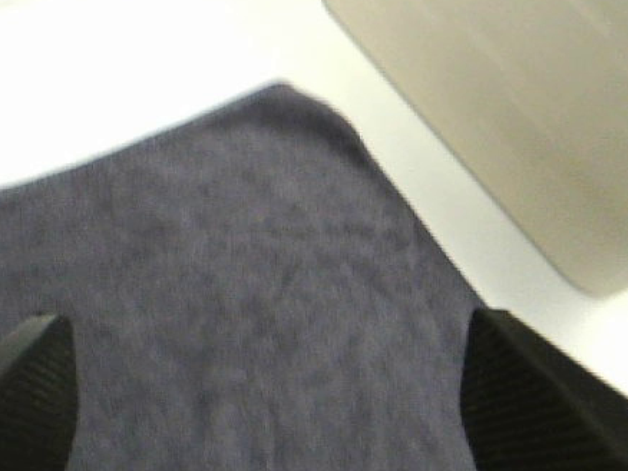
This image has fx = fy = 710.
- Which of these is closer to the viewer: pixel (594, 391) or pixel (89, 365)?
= pixel (594, 391)
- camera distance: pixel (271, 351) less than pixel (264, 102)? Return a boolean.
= True
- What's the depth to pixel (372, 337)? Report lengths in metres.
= 0.409
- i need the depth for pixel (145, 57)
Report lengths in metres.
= 0.456
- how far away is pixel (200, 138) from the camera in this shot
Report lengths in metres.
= 0.439
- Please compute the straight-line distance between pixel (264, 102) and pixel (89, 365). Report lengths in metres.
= 0.215
